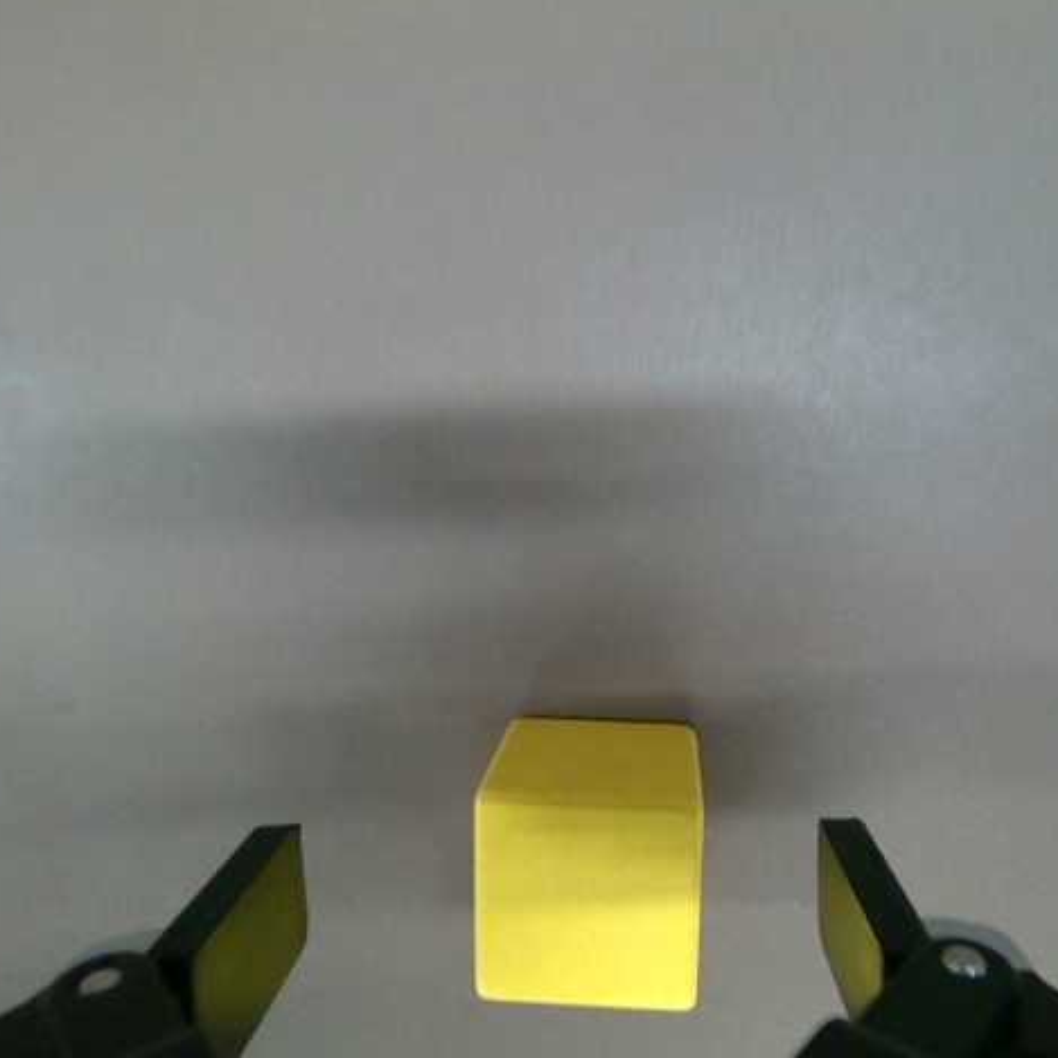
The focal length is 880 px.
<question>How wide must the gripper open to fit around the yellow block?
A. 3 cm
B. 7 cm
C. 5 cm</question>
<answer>C</answer>
